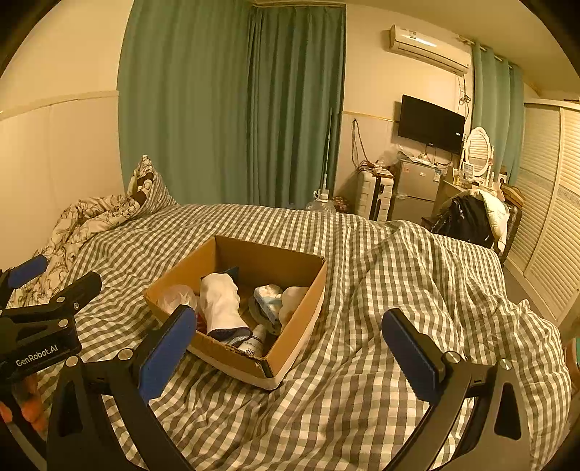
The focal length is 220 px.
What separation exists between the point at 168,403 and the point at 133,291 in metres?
0.250

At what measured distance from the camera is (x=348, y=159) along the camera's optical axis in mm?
2074

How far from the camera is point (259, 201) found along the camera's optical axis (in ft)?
8.163

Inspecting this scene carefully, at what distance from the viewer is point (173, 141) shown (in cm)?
105.9

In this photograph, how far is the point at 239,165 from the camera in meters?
2.083

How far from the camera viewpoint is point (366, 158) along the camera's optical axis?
2.009 meters

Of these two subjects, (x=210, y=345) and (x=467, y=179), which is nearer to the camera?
(x=210, y=345)

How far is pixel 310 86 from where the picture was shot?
6.039 feet

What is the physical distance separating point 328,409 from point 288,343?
9.2 cm

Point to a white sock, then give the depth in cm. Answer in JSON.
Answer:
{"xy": [221, 306], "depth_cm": 29.1}

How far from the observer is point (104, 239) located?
1.395ft

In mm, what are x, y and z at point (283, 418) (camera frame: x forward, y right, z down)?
(195, -6, 198)

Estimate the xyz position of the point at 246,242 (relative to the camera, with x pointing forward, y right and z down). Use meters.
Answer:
(0.385, -0.074, -0.001)

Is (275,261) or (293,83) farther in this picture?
(293,83)

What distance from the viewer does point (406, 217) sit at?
1796 mm

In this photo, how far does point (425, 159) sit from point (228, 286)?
2241mm

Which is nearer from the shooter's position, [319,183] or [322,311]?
[322,311]

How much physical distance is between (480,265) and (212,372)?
731 millimetres

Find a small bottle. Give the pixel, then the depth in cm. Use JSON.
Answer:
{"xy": [254, 342], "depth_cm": 26.5}
